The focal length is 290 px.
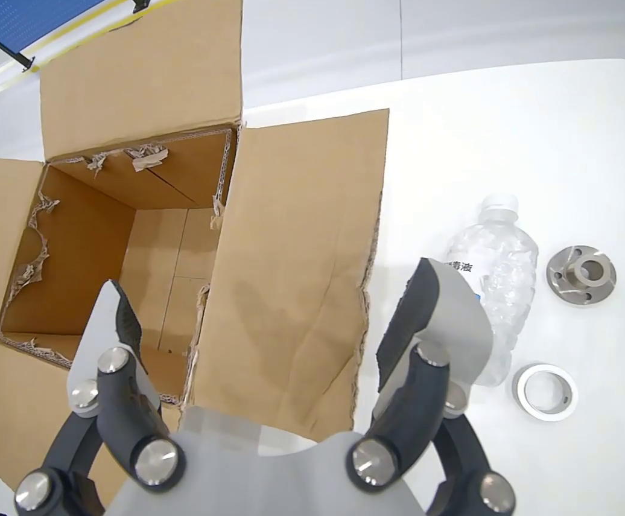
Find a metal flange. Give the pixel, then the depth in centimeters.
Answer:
(579, 274), 28.0 centimeters

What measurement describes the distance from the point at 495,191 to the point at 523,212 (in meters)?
0.035

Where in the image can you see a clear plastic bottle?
(496,258)

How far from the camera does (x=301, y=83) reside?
126.1 cm

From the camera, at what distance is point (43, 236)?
333 millimetres

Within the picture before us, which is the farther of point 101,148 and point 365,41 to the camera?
point 365,41

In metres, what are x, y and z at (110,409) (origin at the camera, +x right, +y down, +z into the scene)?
(-0.048, 0.037, 0.063)

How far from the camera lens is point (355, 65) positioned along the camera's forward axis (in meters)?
1.206

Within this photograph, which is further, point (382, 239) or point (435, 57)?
point (435, 57)

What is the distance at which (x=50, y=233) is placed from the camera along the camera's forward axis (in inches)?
13.41

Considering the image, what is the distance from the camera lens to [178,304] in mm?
410

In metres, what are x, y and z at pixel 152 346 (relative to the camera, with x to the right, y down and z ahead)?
(-0.238, 0.135, 0.407)

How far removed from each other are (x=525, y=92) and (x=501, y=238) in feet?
0.675

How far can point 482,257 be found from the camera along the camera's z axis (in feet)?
0.905

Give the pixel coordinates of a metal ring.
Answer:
[544,391]

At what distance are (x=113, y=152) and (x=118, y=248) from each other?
8.05 inches

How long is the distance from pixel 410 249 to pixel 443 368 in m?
0.285

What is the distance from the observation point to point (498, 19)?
1078mm

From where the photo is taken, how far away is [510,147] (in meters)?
0.339

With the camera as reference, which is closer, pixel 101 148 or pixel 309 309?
pixel 309 309
